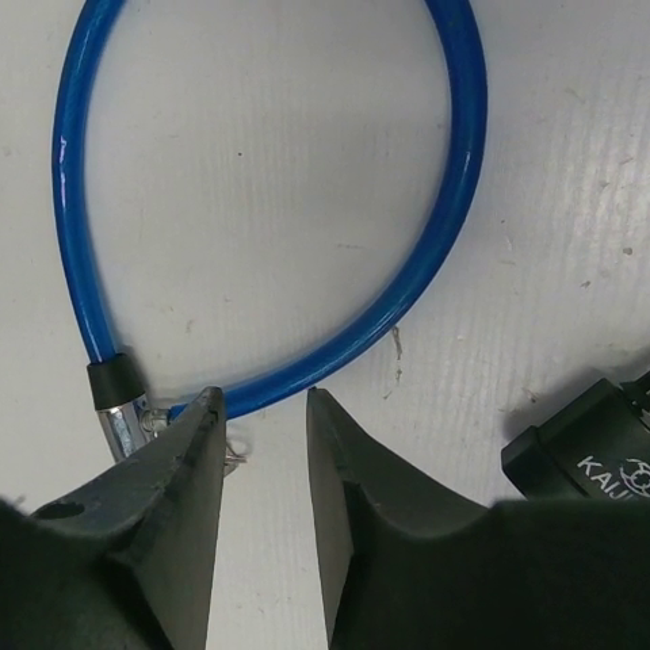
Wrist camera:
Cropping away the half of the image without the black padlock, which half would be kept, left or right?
right
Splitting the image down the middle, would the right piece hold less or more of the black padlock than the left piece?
more
